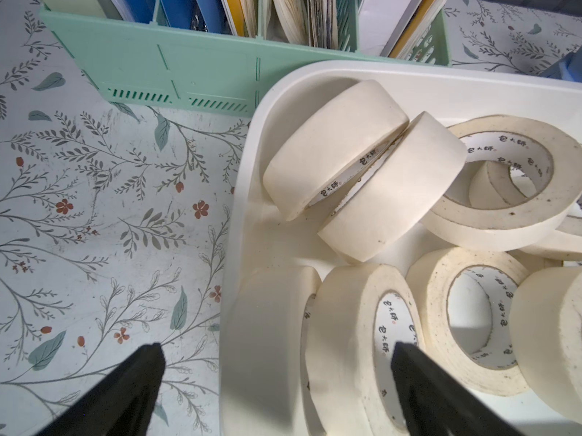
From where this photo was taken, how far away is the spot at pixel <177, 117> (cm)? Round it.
26 centimeters.
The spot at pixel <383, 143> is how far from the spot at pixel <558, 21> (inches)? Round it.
18 inches.
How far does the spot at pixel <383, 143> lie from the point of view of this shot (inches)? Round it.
7 inches.
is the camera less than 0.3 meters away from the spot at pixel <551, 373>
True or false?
True.
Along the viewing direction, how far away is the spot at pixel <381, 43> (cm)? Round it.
25 centimeters.
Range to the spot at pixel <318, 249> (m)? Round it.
0.25 meters.
